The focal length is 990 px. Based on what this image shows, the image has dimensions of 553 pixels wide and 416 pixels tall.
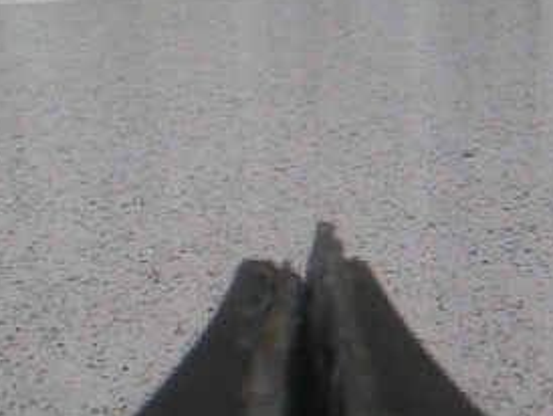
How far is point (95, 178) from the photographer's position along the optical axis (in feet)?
1.39

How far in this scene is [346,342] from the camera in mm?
97

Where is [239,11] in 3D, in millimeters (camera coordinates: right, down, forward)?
(-26, -138, 687)

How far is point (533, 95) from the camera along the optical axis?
1.609ft

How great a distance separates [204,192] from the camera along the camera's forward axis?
1.328 feet

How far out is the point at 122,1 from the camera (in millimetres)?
738

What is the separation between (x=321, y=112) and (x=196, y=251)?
0.15m

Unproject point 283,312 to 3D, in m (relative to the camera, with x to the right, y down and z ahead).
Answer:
(0.001, 0.011, 0.106)

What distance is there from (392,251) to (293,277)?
237 mm

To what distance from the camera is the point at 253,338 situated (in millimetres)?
99

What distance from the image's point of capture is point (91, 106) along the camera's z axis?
51.2 cm

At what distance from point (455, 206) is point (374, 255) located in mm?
50

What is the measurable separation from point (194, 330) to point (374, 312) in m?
0.21

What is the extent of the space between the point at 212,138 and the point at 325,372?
364 mm

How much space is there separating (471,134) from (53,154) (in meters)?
0.19

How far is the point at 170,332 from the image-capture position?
12.27 inches

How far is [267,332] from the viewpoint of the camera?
10.0cm

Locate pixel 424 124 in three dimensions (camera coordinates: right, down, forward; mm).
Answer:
(70, -39, 463)
